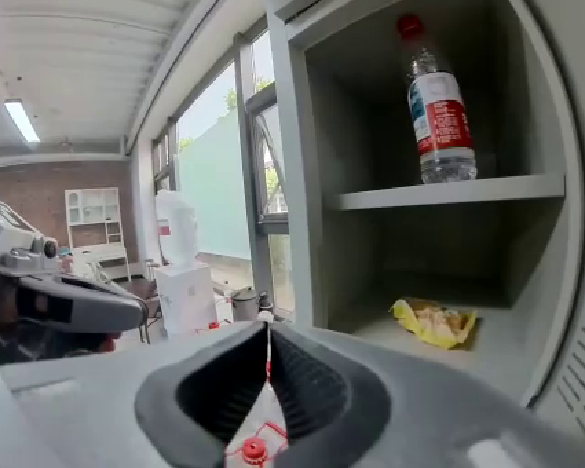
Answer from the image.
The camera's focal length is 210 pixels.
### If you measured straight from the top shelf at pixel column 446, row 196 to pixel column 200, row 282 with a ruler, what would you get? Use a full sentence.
The real-world distance between the top shelf at pixel column 446, row 196 and pixel column 200, row 282 is approximately 134cm.

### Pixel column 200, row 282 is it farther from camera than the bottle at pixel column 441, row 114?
Yes.

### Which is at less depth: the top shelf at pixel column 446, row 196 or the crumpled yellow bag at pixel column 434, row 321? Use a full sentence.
Between the top shelf at pixel column 446, row 196 and the crumpled yellow bag at pixel column 434, row 321, the one that comes first in depth is the top shelf.

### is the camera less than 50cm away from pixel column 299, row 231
Yes.

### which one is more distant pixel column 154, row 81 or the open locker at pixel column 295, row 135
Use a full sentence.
Ranking pixel column 154, row 81 and the open locker at pixel column 295, row 135 by depth, the farther comes out as pixel column 154, row 81.

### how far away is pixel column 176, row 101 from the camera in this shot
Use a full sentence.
Pixel column 176, row 101 appears at a camera distance of 210cm.

